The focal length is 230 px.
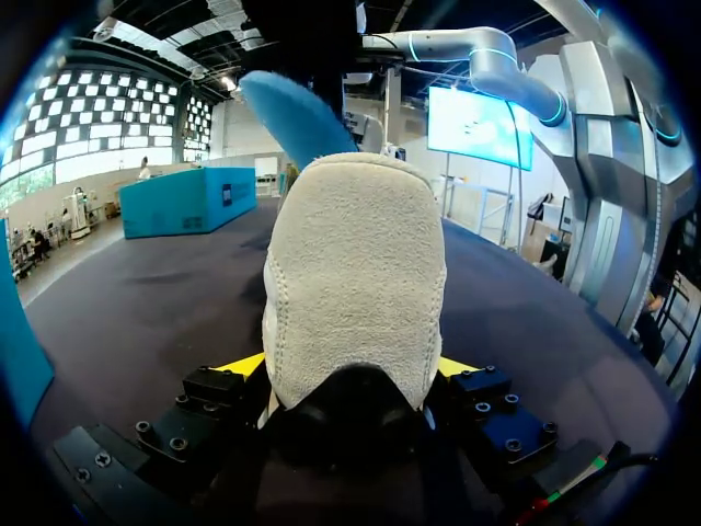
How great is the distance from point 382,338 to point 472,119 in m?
2.22

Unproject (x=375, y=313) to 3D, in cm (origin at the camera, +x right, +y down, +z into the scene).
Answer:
(0.8, 1.3, 6.5)

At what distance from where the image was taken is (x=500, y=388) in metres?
0.06

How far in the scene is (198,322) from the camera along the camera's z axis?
166mm

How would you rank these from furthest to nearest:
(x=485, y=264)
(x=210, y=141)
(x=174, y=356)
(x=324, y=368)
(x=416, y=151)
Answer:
(x=210, y=141)
(x=416, y=151)
(x=485, y=264)
(x=174, y=356)
(x=324, y=368)

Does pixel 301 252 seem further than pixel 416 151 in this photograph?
No

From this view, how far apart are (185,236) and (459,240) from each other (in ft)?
1.96

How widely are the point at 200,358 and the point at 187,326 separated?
0.155ft

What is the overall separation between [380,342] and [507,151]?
90.38 inches

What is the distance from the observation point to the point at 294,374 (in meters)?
0.07

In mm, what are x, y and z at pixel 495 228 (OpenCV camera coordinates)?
(2152, -585, 2877)

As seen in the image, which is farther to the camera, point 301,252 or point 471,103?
point 471,103

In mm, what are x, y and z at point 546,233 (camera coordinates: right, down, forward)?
(2283, -399, 1940)

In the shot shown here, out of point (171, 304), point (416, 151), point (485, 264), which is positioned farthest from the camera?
point (416, 151)

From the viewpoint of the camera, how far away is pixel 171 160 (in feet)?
13.26

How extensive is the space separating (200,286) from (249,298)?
70 mm

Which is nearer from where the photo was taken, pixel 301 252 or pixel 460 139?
pixel 301 252

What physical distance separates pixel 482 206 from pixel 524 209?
0.66 m

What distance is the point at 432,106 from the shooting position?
154.9 centimetres

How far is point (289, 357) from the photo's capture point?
67 mm

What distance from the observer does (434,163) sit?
4.03m

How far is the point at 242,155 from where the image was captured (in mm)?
5528

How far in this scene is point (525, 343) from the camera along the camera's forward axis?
0.513ft
